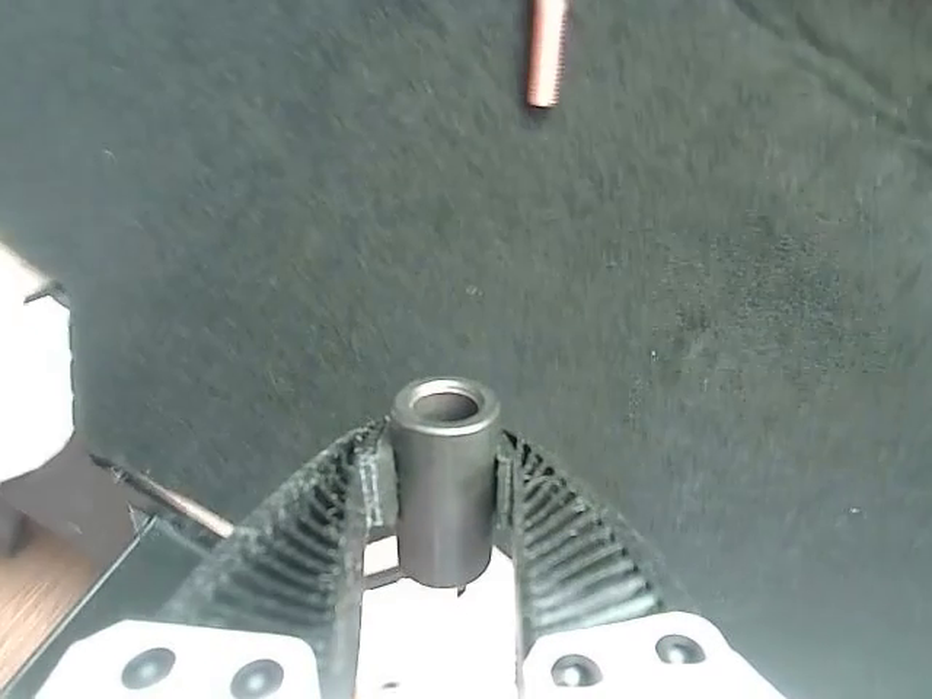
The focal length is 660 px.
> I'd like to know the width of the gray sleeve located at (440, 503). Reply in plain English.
Best guess: 18mm.
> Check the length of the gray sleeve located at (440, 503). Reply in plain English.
Maybe 42mm.
